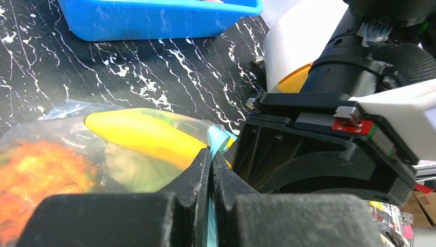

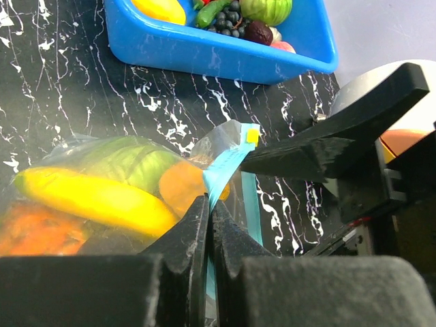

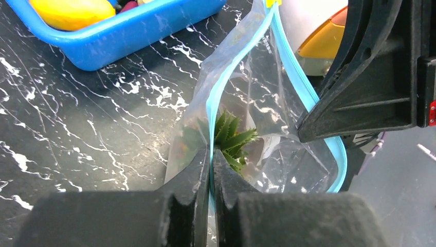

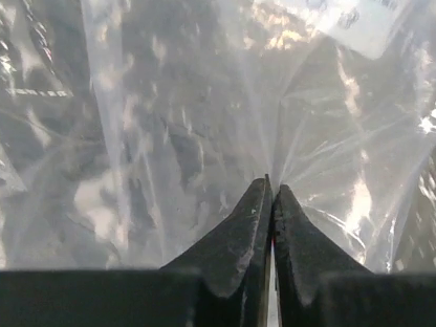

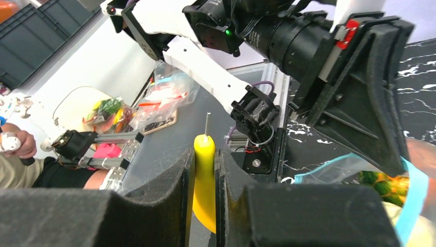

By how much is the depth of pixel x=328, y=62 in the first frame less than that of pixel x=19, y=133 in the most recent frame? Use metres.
0.561m

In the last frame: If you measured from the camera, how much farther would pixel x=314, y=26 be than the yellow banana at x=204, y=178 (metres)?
0.067m

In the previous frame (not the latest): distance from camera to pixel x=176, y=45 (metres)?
0.205m

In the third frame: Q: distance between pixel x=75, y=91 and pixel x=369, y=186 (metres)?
0.610m

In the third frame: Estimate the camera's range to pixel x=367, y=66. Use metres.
0.154m

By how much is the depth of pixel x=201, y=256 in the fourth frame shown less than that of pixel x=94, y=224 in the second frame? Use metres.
0.147m

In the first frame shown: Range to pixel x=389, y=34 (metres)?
0.141m

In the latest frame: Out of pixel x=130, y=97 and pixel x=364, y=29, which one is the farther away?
pixel x=130, y=97

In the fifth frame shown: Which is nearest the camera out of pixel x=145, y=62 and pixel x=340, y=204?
pixel x=340, y=204

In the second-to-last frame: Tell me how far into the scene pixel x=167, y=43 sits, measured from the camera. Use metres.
0.205m

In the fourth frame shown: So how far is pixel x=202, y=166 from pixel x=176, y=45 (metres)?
0.058m

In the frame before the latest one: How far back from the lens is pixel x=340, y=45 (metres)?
0.205m

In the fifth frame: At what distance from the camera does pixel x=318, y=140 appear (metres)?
0.486m

